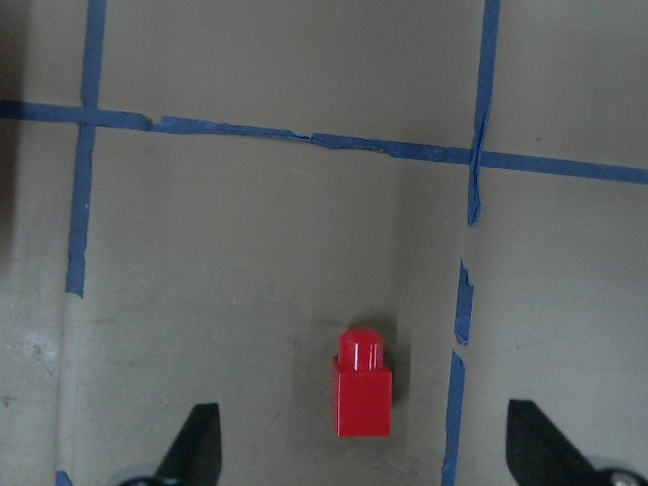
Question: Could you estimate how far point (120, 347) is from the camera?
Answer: Approximately 28.2cm

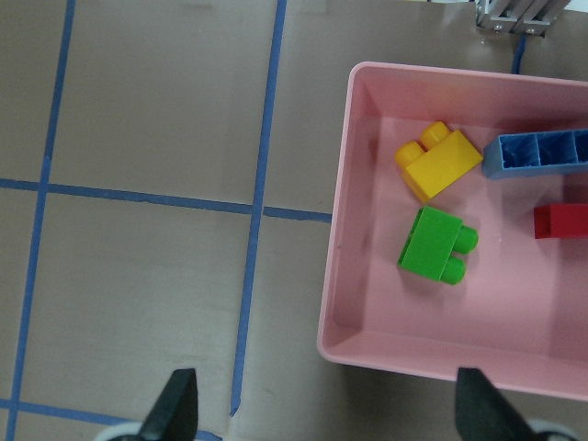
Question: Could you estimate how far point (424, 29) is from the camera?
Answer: Approximately 44.2cm

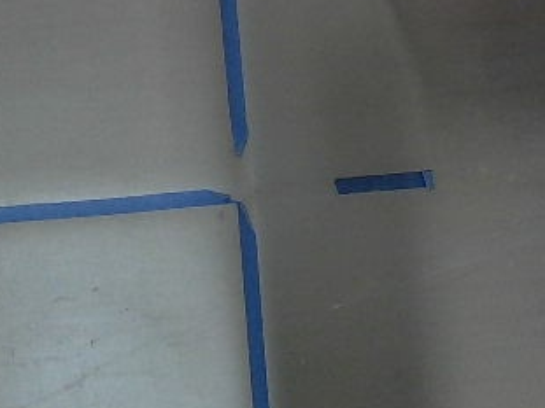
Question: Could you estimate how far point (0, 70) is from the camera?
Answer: Approximately 48.7cm

